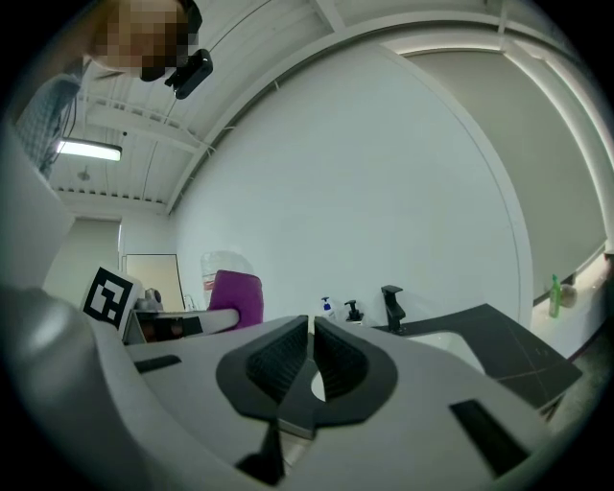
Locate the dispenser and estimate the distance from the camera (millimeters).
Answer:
[354, 310], 596 millimeters

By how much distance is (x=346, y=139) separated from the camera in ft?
2.15

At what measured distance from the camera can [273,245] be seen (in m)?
0.88

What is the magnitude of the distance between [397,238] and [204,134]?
2.25 m

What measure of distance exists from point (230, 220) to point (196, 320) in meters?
1.18

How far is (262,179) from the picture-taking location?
37.59 inches

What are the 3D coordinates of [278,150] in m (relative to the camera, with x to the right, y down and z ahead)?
(-0.208, -0.660, 0.892)

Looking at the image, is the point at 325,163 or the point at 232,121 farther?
the point at 232,121

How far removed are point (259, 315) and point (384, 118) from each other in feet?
3.11

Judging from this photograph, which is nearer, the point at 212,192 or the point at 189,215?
the point at 212,192

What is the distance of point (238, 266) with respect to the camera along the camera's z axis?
101.2 centimetres

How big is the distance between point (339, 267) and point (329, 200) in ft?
1.08

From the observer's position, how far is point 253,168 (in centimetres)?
101.9

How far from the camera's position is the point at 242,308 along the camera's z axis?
7.05 inches

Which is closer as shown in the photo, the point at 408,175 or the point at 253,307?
the point at 253,307

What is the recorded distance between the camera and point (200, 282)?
4.930ft

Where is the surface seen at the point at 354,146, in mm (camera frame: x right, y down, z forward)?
(233, -502, 636)

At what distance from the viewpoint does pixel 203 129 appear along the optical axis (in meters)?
1.24
